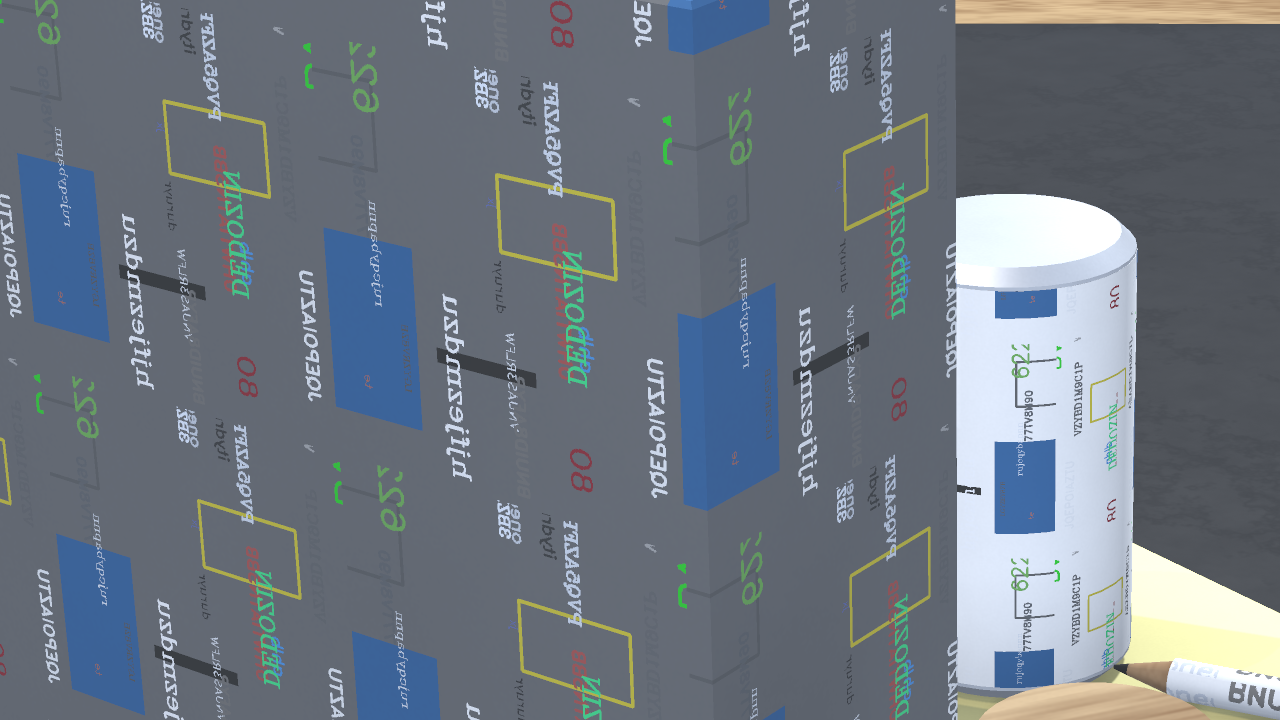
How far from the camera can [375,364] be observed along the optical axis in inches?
18.92

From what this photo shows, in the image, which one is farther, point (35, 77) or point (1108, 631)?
point (1108, 631)

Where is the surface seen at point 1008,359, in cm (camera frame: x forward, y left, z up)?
(91.9, -9.4, 0.0)

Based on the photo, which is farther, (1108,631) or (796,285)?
(1108,631)

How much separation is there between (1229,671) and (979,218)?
136 mm

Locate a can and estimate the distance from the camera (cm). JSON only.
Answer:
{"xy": [1043, 441], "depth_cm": 92.8}

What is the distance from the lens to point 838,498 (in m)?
0.475

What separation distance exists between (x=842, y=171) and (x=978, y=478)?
480 millimetres

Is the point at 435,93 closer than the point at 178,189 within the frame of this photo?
Yes

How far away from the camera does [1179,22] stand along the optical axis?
4204 mm

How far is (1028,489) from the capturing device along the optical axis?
93.2 centimetres

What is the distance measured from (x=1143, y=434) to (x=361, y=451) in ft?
8.575

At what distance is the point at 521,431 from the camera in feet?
1.533

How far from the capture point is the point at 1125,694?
45.1 centimetres

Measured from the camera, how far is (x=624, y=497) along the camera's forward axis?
0.459m

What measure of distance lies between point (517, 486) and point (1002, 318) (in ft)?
1.503

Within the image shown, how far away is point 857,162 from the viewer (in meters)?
0.462

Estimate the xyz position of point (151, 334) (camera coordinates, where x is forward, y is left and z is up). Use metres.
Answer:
(0.507, 0.069, 0.004)
